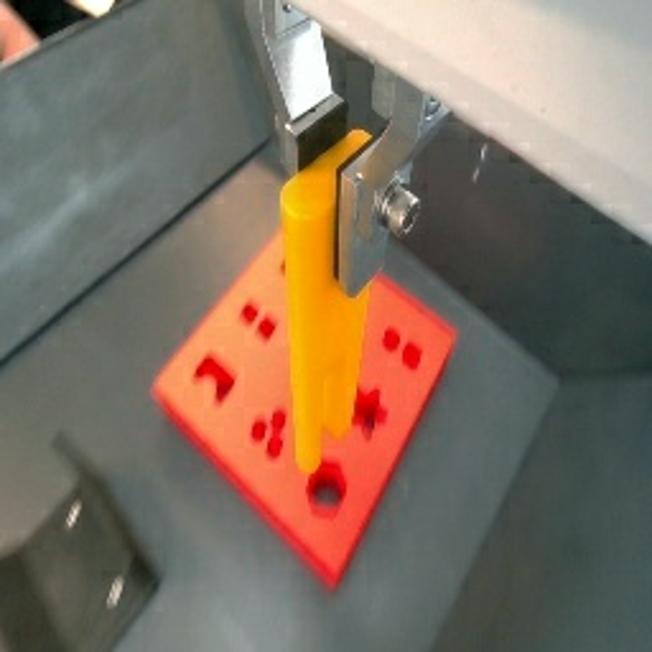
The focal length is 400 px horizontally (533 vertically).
What's the depth to the surface at (467, 365), in cm? Roughly is fine.
Answer: 47 centimetres
distance from camera to the surface at (222, 444), in cm? Roughly is fine.
Answer: 38 centimetres
depth of the surface at (82, 497)
Use cm. Roughly is fine.
Answer: 40 centimetres
Quick check: how far is the surface at (199, 464) from the surface at (82, 497), in cm? Roughly is fine.
Answer: 12 centimetres
What depth would a depth sensor at the camera report for the surface at (609, 245), in cm? Roughly is fine.
Answer: 38 centimetres
For this image, determine the depth of the surface at (411, 434). Use cm. Roughly is fine.
Answer: 41 centimetres
How far is the surface at (199, 464) from where the picture was taken, in cm? Roughly is fine.
Answer: 42 centimetres
